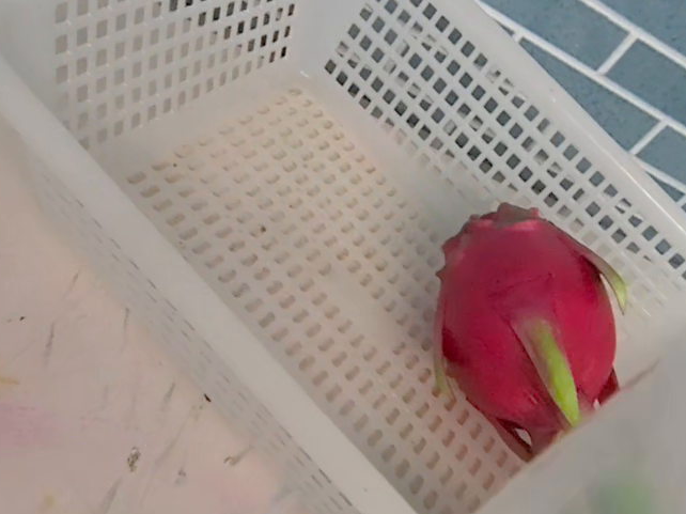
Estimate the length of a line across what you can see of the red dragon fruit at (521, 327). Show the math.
Actual size ≈ 9.2 cm
Edges: (468, 398), (584, 247)
Size in pixels = √((584 − 468)² + (398 − 247)²) = 190 px
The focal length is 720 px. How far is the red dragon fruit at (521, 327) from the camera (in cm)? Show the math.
Depth = focal length × actual size / size in pixels = 720 × 9.2 / 190 = 34.9 cm
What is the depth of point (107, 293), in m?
0.327
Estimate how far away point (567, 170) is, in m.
0.404
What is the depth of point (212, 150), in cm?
39.6
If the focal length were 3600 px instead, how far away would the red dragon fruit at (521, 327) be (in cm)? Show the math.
Depth = focal length × actual size / size in pixels = 3600 × 9.2 / 190 = 174.3 cm
